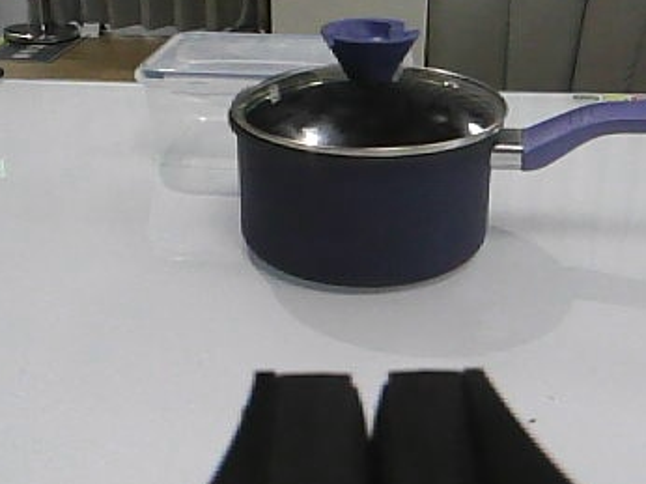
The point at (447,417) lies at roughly 0.11 m from the camera.
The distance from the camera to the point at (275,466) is 0.09 m.
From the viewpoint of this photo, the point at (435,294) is 0.54 m away.
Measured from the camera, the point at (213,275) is 0.56 m away.
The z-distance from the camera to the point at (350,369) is 0.47 m.
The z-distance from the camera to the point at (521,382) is 0.46 m.
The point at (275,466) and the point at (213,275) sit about 0.47 m from each other.
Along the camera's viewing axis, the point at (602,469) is 0.40 m out.
